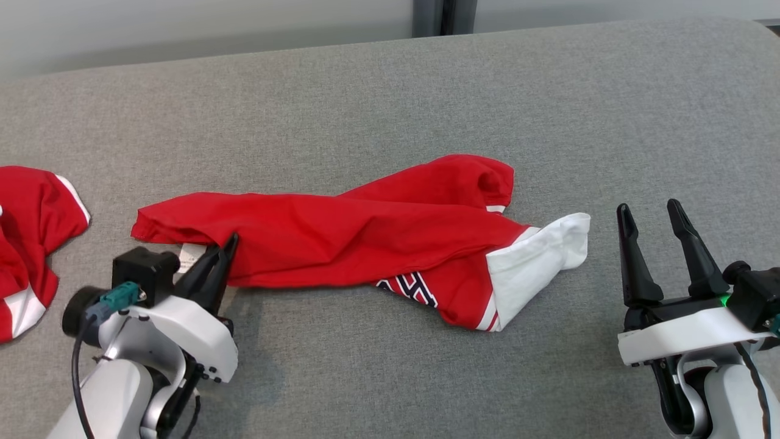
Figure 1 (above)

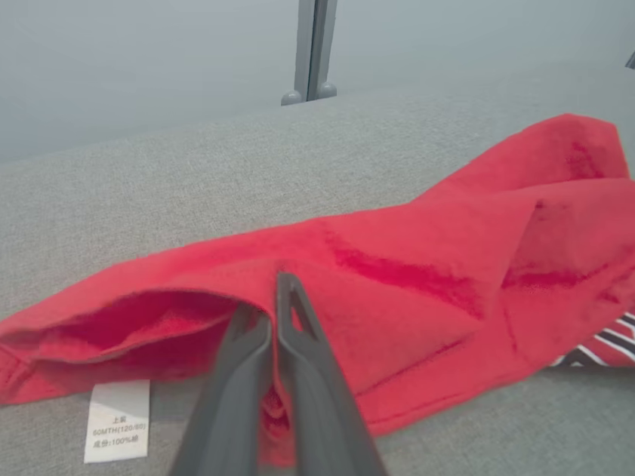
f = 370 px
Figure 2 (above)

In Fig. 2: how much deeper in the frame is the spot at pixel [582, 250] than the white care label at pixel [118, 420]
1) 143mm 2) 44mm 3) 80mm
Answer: 2
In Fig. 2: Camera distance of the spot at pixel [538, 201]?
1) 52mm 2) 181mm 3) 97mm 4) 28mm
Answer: 2
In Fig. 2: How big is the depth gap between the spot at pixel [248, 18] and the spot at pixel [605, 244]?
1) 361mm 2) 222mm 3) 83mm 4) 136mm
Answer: 1
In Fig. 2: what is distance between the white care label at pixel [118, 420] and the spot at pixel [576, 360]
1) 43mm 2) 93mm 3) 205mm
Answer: 3
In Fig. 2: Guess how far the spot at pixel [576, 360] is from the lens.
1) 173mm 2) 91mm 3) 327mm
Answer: 1
